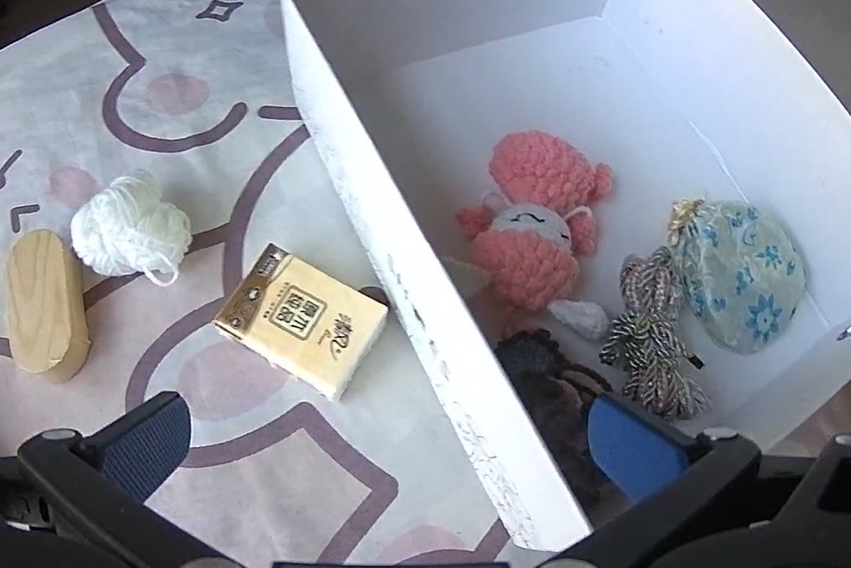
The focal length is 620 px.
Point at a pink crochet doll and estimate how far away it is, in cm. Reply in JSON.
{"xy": [532, 224], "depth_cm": 29.5}
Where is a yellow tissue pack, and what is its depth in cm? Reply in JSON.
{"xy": [302, 318], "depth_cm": 29.9}
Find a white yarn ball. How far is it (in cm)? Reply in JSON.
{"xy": [131, 224], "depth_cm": 29.6}
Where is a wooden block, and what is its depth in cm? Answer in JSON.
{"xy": [44, 303], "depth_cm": 30.2}
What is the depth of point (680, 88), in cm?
38.1
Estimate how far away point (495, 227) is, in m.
0.304
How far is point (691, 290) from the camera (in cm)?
32.6
